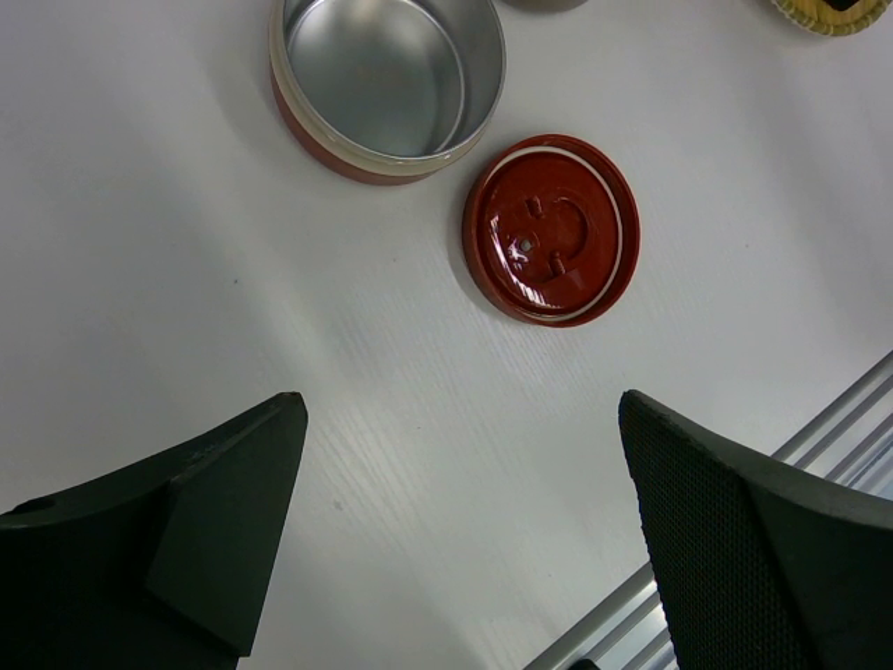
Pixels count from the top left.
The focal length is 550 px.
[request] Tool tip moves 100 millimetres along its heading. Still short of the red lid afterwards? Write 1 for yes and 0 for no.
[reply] 1
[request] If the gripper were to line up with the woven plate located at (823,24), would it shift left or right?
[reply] Right, that's it.
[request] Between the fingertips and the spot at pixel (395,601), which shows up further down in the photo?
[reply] The spot at pixel (395,601) is further down in the photo.
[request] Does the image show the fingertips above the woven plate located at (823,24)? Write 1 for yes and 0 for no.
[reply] 0.
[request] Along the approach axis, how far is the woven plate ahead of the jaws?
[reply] Around 353 millimetres forward.
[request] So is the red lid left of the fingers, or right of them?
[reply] Right, I think.
